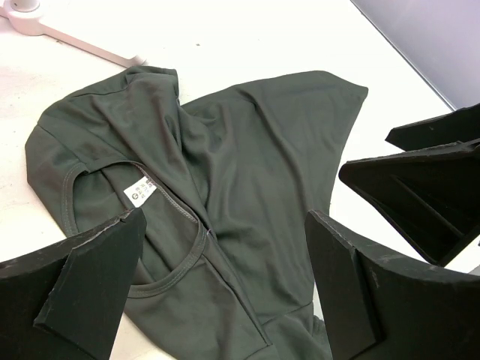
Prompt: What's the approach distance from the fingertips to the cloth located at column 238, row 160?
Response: 18.9 centimetres or so.

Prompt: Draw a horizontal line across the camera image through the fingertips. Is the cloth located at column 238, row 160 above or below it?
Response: In the camera image, the cloth located at column 238, row 160 is above the fingertips.

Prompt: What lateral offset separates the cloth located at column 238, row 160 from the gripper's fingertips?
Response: Should be 1.0 centimetres to the right.

